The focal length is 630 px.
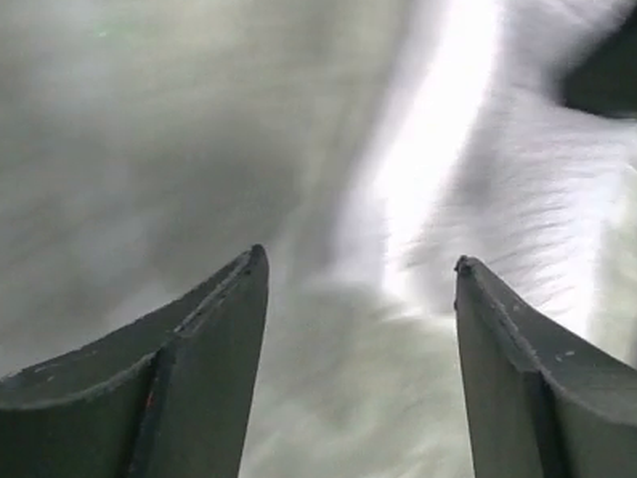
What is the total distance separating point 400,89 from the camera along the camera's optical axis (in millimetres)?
199

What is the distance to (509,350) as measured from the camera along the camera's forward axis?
0.09 m

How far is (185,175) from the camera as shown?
164 mm

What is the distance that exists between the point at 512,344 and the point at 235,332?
0.176ft

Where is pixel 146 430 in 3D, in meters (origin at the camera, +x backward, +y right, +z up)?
(-0.082, -0.021, -0.024)

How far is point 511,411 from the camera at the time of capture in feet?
0.28

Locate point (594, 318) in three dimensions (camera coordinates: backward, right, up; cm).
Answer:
(-29.2, 13.2, -3.8)

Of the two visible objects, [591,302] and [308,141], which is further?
[591,302]

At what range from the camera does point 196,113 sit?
163mm

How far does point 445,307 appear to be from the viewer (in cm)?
22.9

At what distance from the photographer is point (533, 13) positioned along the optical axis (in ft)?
0.76

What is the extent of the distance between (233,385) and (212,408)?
0.042 feet

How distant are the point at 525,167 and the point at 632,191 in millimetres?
89

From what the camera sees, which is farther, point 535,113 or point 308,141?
point 535,113

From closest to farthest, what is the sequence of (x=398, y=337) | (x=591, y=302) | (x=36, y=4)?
(x=36, y=4) → (x=398, y=337) → (x=591, y=302)

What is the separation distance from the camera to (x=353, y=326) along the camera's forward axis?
0.20 metres

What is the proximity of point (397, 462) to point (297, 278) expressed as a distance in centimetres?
8.6

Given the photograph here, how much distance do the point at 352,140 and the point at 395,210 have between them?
1.19 inches

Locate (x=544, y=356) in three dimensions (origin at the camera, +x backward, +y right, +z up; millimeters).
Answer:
(-86, 32, -16)

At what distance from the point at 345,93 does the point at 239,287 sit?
8.6 cm

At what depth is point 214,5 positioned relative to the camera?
6.29 inches

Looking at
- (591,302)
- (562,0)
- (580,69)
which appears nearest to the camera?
(580,69)

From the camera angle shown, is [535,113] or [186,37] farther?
[535,113]
